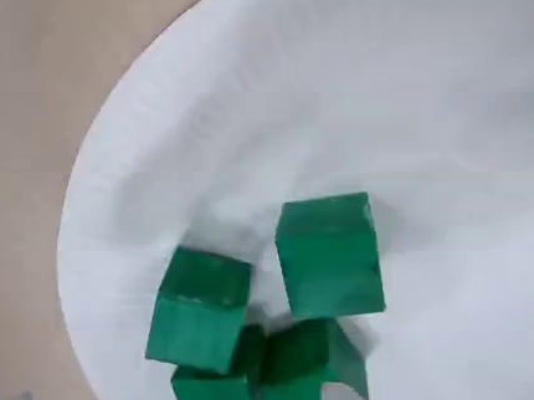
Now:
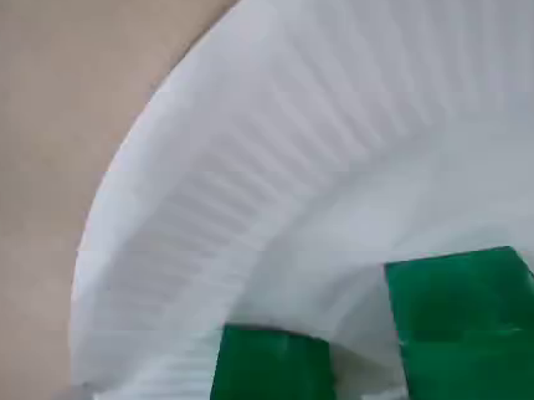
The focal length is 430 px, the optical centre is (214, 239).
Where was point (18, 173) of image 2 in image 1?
[28, 131]
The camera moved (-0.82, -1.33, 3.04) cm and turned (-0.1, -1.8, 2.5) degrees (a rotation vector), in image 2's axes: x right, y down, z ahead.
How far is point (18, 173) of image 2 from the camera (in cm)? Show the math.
In image 1: (28, 131)
Lens distortion: small
With the camera's turn undone = (28, 131) rotated by (0.1, 1.8, -2.5) degrees = (39, 139)
Shift in y = 139 - 173 = -34 px
Pixels from centre = 139 - 239 = -100 px
Depth = (focal length * move down - pixels from centre * move ahead) / shift = (430 * (-1.33) - (-100) * 3.04) / (-34) = (-571.9 - (-304)) / (-34) = -267.9 / (-34) = 7.9 cm
